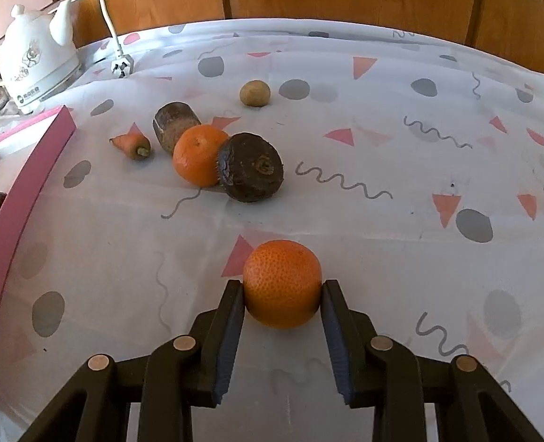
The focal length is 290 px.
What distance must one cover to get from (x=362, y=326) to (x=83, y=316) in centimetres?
14.4

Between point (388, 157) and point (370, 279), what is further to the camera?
point (388, 157)

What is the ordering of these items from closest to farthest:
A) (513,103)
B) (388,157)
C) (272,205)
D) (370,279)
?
(370,279)
(272,205)
(388,157)
(513,103)

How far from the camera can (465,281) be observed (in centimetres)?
13.6

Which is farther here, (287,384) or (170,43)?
(170,43)

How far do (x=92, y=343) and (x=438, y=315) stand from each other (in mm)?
181

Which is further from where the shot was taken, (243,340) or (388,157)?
(388,157)

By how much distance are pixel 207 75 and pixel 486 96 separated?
1.020ft

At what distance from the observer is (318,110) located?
23.9cm

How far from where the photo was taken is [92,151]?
222 millimetres

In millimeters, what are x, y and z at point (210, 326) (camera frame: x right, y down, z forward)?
(-20, 34, 88)

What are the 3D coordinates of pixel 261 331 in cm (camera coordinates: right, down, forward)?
(-0.5, 5.2, 12.9)

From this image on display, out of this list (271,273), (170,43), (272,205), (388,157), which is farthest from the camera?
(170,43)

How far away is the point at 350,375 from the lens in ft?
0.22

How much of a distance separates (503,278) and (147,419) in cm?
18.7

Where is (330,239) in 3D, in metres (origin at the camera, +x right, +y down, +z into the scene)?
(0.033, 0.010, 0.160)

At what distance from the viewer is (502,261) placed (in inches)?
5.47

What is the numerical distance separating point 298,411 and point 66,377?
0.12m

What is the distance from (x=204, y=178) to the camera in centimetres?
17.6

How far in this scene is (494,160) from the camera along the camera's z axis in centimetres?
19.3

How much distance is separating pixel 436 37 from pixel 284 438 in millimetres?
493

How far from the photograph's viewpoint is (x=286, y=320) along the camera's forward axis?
11.2 cm

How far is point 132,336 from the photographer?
127 mm
